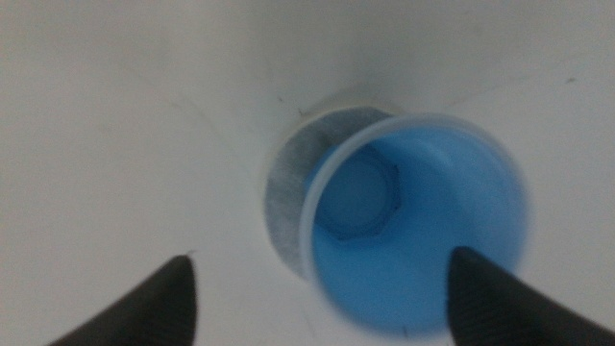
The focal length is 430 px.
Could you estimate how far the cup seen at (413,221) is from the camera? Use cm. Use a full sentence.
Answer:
The camera depth at the cup seen at (413,221) is 20.4 cm.
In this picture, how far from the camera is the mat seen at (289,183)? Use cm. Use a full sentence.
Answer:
The mat seen at (289,183) sits 20.1 cm from the camera.
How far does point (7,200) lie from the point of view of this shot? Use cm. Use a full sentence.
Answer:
From where the picture was taken, point (7,200) is about 18.9 cm away.
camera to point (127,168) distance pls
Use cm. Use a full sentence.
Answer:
Point (127,168) lies at roughly 19.4 cm from the camera.
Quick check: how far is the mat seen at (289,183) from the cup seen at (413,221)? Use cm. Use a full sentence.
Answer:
The estimated distance from the cup seen at (413,221) to the mat seen at (289,183) is 6.1 cm.
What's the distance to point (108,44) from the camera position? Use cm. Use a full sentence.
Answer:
From the look of it, point (108,44) is 18.6 cm from the camera.
